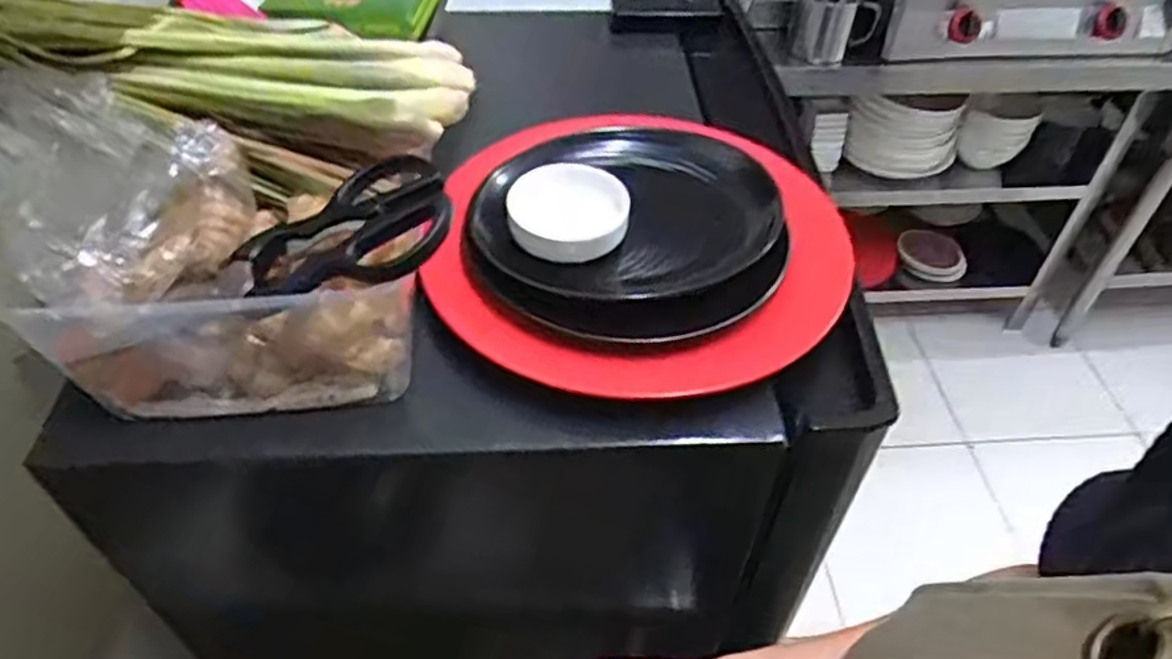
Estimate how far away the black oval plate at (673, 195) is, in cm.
49.9
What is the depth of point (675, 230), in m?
0.476
